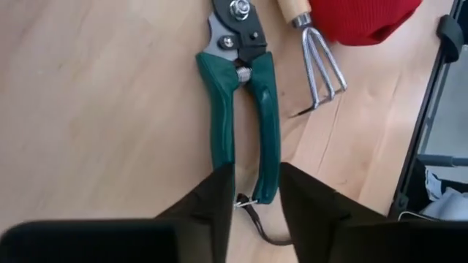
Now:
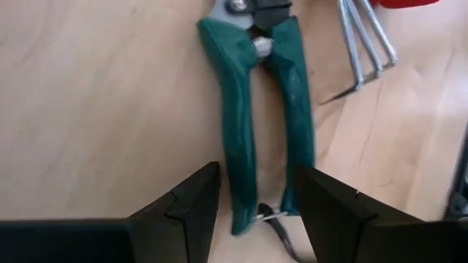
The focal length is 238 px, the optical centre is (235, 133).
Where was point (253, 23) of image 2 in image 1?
[238, 56]
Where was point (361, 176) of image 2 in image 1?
[320, 176]
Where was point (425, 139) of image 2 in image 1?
[375, 148]
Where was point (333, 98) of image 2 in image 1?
[298, 114]
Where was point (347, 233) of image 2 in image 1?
on the gripper
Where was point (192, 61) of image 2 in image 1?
[190, 84]
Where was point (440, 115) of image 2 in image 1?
[388, 129]
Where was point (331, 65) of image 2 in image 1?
[298, 87]
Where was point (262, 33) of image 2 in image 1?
[244, 64]
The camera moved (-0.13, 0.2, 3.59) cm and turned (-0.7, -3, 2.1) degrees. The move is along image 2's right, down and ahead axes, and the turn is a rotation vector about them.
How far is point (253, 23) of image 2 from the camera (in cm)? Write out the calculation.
In image 1: (238, 56)
Lens distortion: small
Without the rotation = (238, 56) rotated by (0.7, 3, -2.1) degrees = (248, 52)
Shift in y = 52 - 23 = 29 px
Pixels from centre = 52 - 133 = -81 px
Depth = (focal length × move down - pixels from centre × move ahead) / shift = (238 × 0.2 - (-81) × 3.59) / 29 = (47.6 - (-290.79)) / 29 = 338.39 / 29 = 11.7 cm
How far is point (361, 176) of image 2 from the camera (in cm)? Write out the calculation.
In image 1: (320, 176)
Lens distortion: small
Without the rotation = (320, 176) rotated by (0.7, 3, -2.1) degrees = (336, 170)
Shift in x = 336 - 361 = -25 px
Pixels from centre = 336 - 235 = 101 px
Depth = (focal length × move right - pixels from centre × move ahead) / shift = (238 × (-0.13) - 101 × 3.59) / (-25) = (-30.94 - 362.59) / (-25) = -393.53 / (-25) = 15.7 cm
